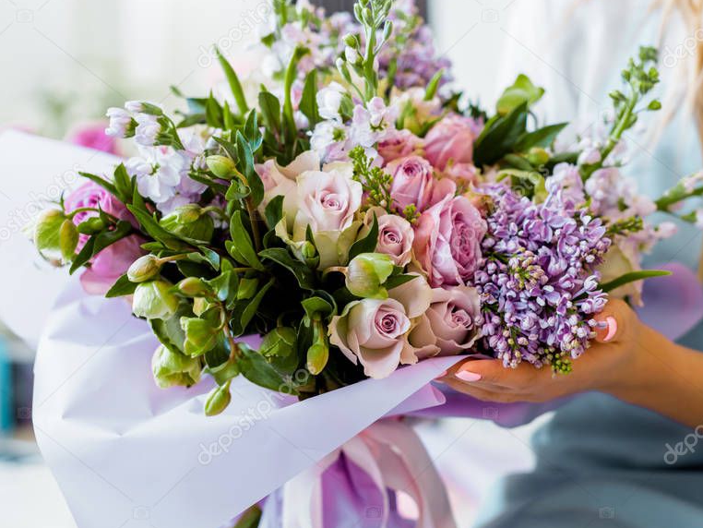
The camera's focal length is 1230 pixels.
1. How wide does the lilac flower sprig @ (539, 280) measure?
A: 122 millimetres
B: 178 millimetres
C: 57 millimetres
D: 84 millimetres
D: 84 millimetres
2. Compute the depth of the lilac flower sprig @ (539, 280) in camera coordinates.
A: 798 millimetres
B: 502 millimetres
A: 798 millimetres
